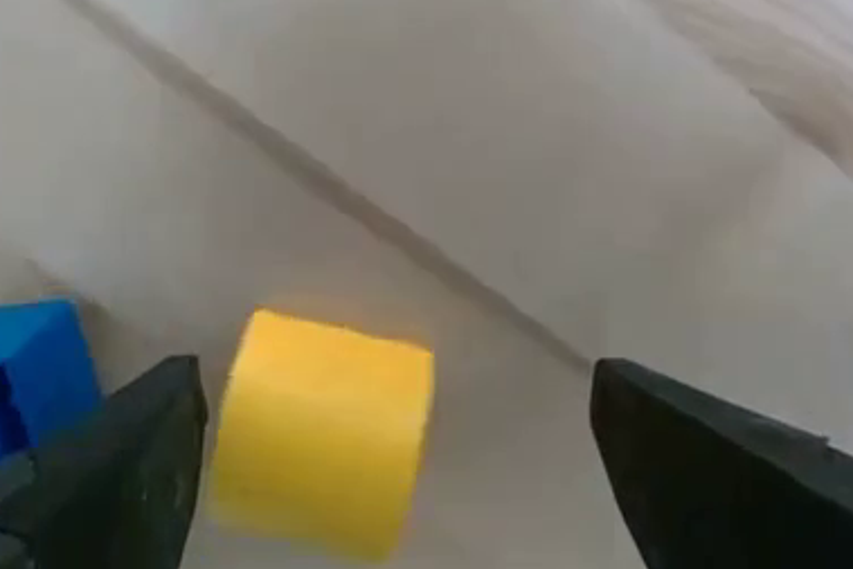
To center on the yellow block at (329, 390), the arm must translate left.
